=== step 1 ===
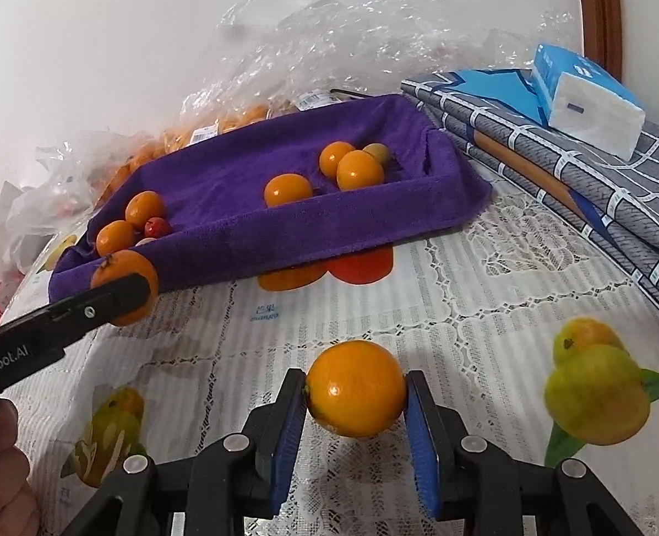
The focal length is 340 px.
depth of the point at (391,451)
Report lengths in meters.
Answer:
0.112 m.
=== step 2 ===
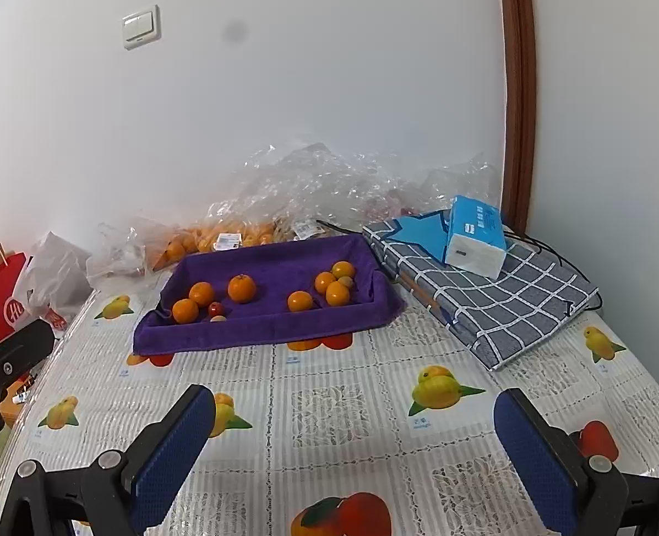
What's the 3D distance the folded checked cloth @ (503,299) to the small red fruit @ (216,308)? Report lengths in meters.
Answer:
0.409 m.
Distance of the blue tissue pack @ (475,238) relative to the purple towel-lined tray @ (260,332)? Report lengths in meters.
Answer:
0.326 m.
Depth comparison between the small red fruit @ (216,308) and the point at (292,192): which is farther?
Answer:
The point at (292,192).
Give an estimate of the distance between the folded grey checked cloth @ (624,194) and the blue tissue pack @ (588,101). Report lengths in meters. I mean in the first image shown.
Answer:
0.126 m.
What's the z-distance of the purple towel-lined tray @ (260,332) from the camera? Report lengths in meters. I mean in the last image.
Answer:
0.417 m.
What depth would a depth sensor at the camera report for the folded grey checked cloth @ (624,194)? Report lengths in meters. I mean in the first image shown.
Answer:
0.128 m.
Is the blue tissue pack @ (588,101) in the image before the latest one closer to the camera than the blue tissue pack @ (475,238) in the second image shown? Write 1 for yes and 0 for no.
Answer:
1
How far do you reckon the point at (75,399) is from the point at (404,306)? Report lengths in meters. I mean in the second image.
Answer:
0.495 m.
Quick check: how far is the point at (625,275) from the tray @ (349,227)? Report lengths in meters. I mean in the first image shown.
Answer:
0.165 m.
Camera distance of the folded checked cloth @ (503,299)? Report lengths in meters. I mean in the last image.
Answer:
0.428 m.
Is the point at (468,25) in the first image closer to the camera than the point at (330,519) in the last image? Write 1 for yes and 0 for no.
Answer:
0
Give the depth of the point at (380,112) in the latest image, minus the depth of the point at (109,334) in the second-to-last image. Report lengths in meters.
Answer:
0.449 m.
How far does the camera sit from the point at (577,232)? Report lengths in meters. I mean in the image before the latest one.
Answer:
0.167 m.
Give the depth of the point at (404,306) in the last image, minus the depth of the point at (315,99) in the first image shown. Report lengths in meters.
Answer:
0.079 m.
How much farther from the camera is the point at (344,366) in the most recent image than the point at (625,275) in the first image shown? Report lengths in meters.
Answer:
0.244 m.
